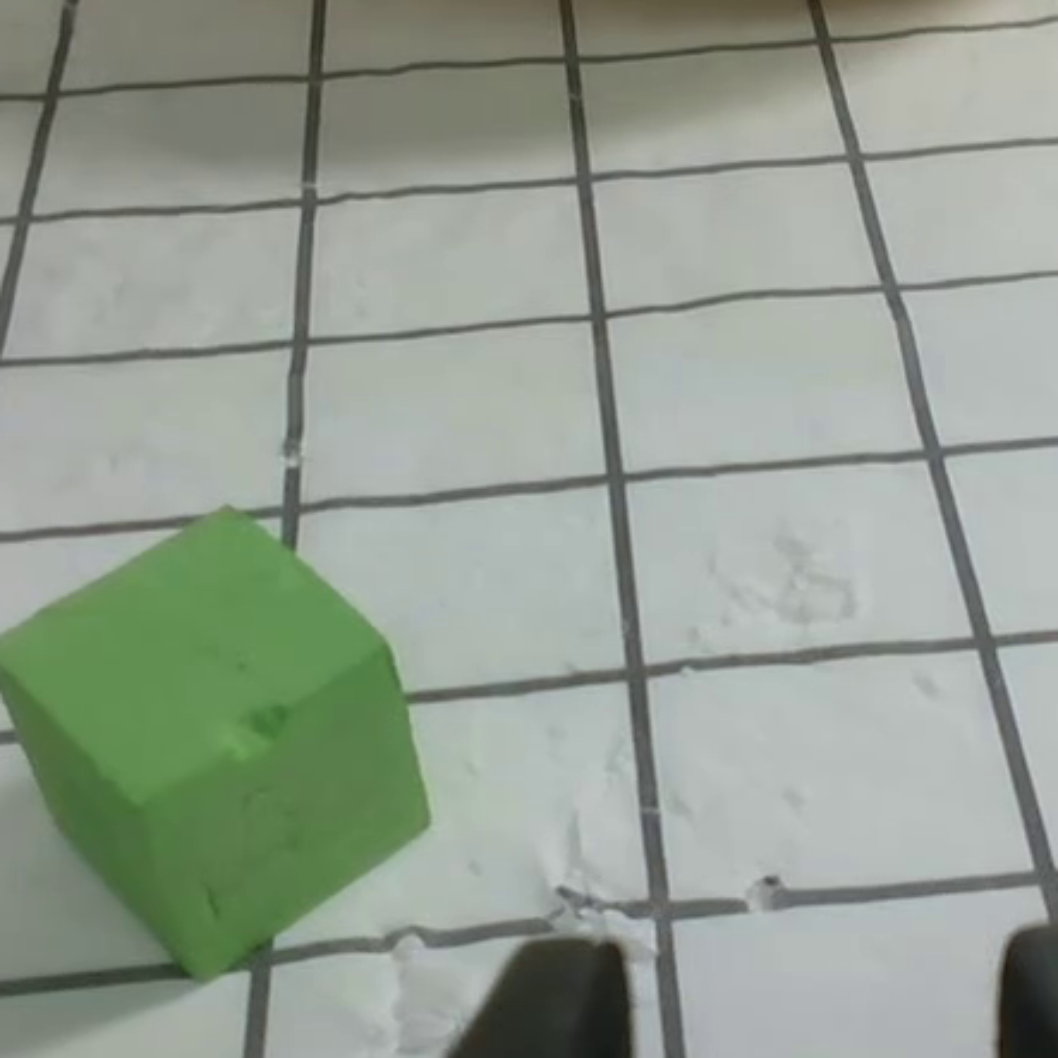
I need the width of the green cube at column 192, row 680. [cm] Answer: 4.5 cm
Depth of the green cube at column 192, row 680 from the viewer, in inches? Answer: 9.6 in
